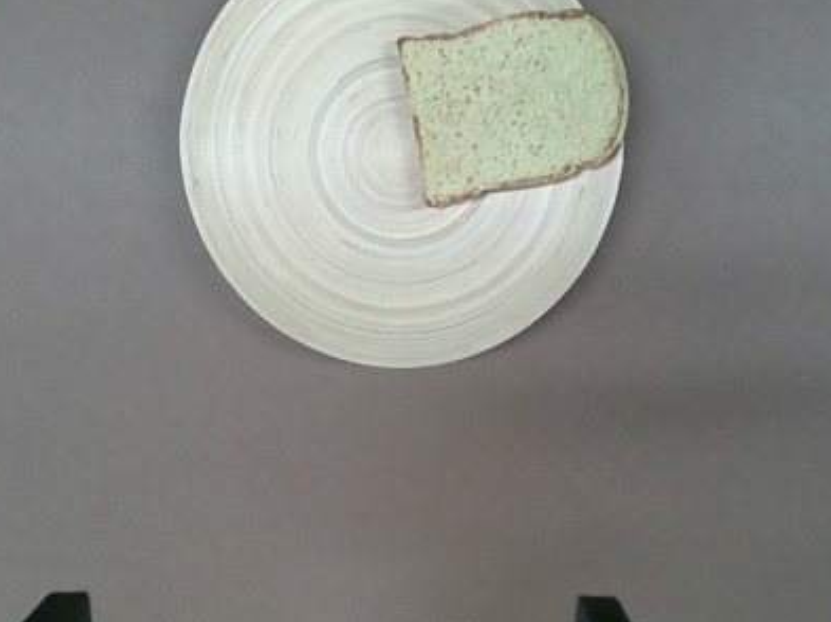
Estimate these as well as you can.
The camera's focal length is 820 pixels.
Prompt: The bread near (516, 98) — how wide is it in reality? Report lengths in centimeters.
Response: 14.0 cm

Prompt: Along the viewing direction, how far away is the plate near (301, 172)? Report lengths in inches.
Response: 23.3 in

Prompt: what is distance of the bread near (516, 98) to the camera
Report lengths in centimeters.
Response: 54.4 cm

